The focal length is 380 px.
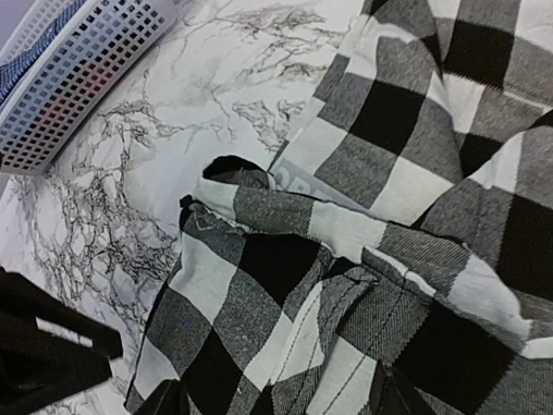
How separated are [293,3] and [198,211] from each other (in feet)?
0.687

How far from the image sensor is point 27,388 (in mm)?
143

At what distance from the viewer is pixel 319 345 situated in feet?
0.514

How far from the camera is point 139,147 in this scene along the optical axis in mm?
332

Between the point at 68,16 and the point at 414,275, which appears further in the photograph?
the point at 68,16

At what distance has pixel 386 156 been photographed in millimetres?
194

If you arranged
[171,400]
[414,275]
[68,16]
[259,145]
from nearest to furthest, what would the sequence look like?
[171,400] < [414,275] < [259,145] < [68,16]

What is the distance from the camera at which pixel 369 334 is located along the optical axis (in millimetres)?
146

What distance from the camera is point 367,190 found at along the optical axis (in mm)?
197

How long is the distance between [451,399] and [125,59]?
0.407 m

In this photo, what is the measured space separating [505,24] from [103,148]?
37.4cm

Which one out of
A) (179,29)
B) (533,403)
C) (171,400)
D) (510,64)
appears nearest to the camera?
(171,400)

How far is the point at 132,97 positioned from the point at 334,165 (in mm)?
260

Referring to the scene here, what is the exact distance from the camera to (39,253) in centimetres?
37.7

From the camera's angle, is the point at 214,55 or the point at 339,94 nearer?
the point at 339,94

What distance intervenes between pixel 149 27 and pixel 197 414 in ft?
1.171

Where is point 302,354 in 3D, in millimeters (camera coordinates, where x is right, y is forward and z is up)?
(12, 161, -66)

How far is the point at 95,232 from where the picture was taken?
33.0cm

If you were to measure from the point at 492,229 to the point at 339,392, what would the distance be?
0.097 m

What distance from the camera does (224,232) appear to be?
203 millimetres

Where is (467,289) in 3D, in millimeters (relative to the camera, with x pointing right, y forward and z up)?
(76, 135, -32)

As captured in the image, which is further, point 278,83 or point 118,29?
point 118,29

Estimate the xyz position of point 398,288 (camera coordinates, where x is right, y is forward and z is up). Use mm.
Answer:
(50, 147, -33)
